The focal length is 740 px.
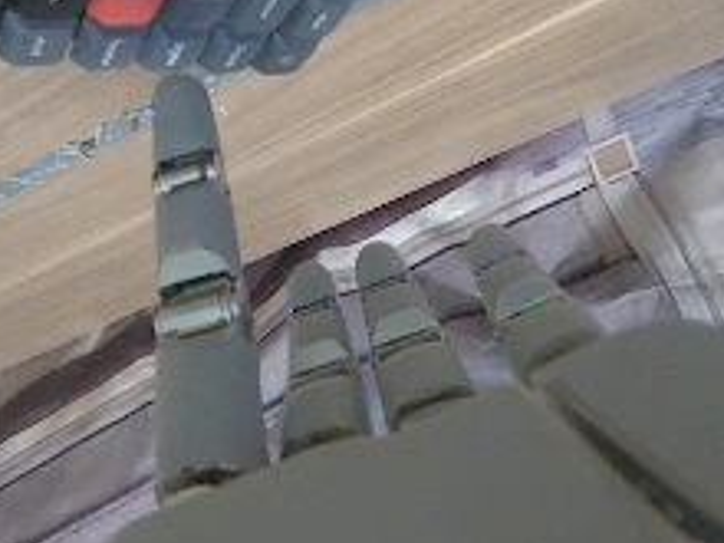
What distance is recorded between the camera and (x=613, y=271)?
1.616 feet

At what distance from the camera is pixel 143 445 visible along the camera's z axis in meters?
0.52

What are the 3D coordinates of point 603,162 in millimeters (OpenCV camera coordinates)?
(155, -66, 513)

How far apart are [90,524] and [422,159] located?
336 mm

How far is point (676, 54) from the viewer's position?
0.44m

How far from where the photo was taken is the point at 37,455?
0.54m

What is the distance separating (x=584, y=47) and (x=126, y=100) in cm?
23.0

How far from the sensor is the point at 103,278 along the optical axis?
45.2 centimetres

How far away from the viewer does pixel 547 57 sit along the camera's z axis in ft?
1.22

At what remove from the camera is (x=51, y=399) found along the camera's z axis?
1.817 feet

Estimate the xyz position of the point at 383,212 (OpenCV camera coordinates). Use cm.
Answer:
(1.2, -3.9, 54.7)

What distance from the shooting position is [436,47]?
31.1 cm

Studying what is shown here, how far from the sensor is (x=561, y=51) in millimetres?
369

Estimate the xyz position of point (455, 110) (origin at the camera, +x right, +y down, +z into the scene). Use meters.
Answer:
(0.046, -0.078, 0.398)
